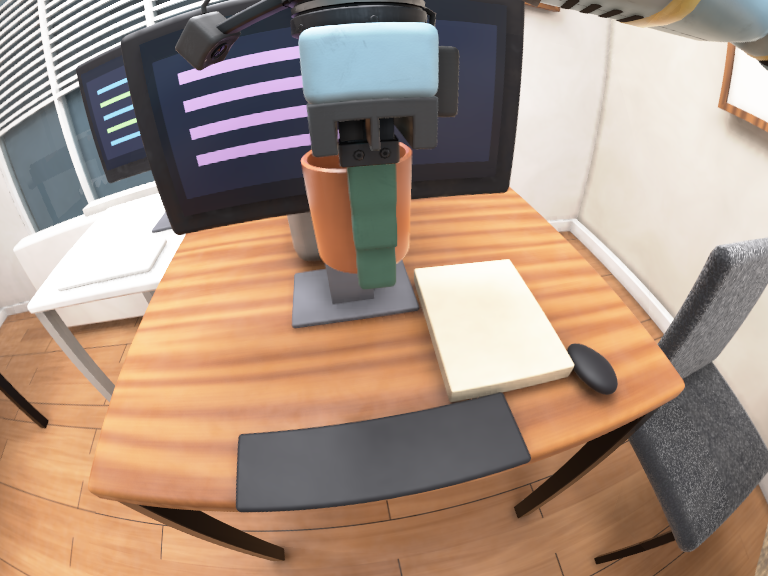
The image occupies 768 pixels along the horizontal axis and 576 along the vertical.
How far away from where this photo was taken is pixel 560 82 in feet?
4.625

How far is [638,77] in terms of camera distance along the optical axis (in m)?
1.158

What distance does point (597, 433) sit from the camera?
0.314 m

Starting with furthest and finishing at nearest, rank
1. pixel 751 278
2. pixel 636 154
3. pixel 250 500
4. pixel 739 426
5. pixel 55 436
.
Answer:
pixel 636 154
pixel 55 436
pixel 739 426
pixel 751 278
pixel 250 500

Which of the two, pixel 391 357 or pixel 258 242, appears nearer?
pixel 391 357

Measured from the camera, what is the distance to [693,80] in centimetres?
83.9

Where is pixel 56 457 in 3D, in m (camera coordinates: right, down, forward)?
(-1.485, 0.769, 0.868)

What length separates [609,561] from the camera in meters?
0.636

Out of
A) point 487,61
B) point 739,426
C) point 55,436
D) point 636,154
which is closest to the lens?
point 487,61

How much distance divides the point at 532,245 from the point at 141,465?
0.706 metres

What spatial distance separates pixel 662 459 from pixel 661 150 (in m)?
1.487

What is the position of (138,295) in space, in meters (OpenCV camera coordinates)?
(-1.212, 0.037, 1.363)

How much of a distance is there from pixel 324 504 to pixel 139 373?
33.5 cm

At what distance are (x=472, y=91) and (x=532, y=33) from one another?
1.516 m

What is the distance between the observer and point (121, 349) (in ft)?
4.542

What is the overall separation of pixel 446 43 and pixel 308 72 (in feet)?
0.947

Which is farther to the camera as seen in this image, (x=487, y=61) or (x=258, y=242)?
(x=258, y=242)

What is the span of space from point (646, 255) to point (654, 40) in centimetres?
115.4

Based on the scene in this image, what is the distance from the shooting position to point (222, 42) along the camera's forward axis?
0.128 meters

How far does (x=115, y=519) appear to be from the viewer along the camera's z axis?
74.5 cm

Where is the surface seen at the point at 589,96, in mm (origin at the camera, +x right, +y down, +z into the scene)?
(1177, -1097, 1467)

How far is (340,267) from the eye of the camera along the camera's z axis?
0.789 feet

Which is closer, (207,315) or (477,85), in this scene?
(477,85)
